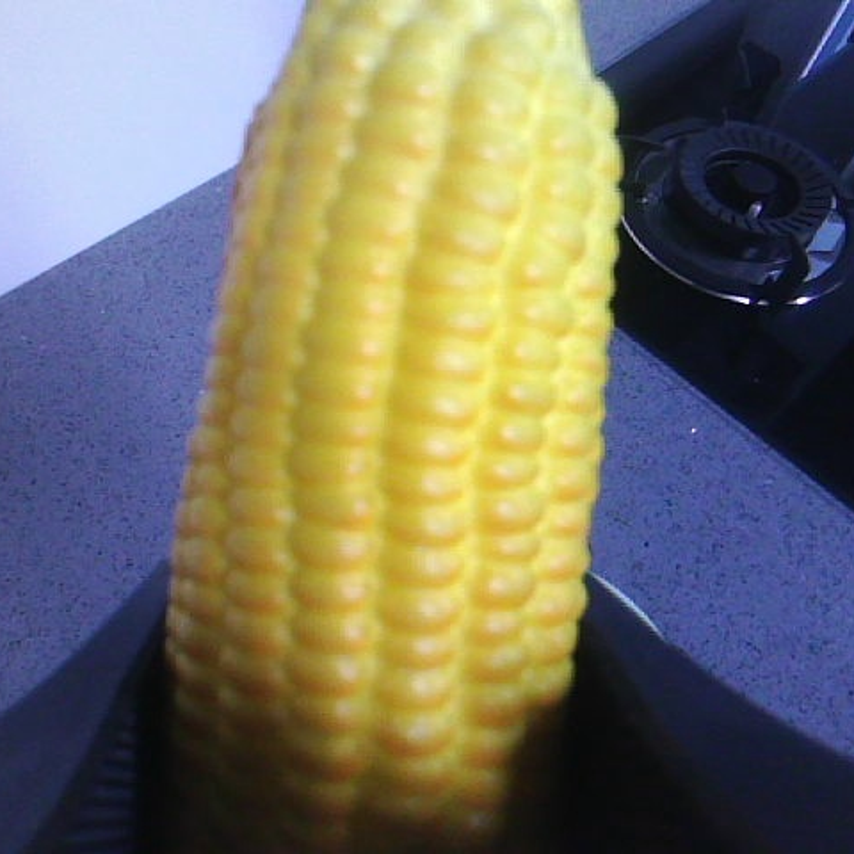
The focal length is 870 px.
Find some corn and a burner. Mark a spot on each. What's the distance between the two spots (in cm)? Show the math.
Corn: pixel (376, 604), depth ≈ 8.1 cm
Burner: pixel (732, 205), depth ≈ 61.0 cm
Difference across the image ≈ 29.5 cm
Depth difference = 61.0 - 8.1 = 52.9 cm
Distance = √(difference across the image² + depth difference²) = √(29.5² + 52.9²) = 60.6 cm
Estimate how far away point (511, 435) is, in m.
0.086
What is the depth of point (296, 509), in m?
0.082
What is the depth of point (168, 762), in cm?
9.3
